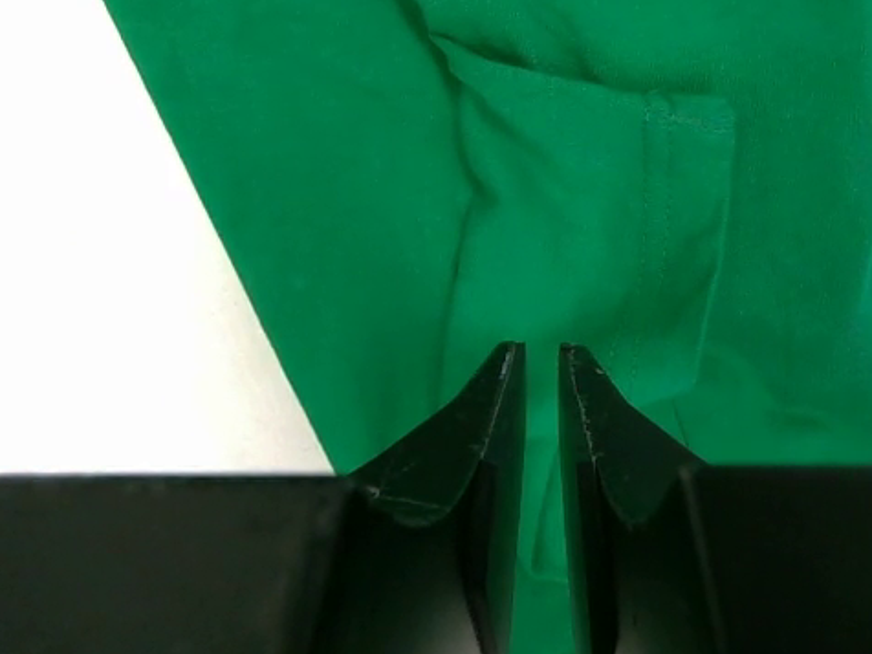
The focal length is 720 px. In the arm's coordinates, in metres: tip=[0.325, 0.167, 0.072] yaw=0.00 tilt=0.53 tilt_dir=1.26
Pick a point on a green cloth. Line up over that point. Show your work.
Green cloth: pixel (535, 81)
Spot straight below the gripper: (506, 263)
Offset right in the image: about 0.008 m
Offset up in the image: about 0.050 m
Image right, in the arm's axes = (cos(yaw), sin(yaw)) = (cos(0.00), sin(0.00)) = (1.000, 0.000)
Image up, in the arm's axes = (-sin(yaw), cos(yaw)) = (0.000, 1.000)
Move = offset right * image right + offset up * image up = 0.008 * (1.000, 0.000) + 0.050 * (0.000, 1.000) = (0.008, 0.050) m
Target = tip + move = (0.325, 0.167) + (0.008, 0.050) = (0.333, 0.217) m
Distance to move = sqrt(0.008^2 + 0.050^2) = 0.051 m
Lined up to begin with (within 0.02 m)? 0.051 >= 0.02, so no
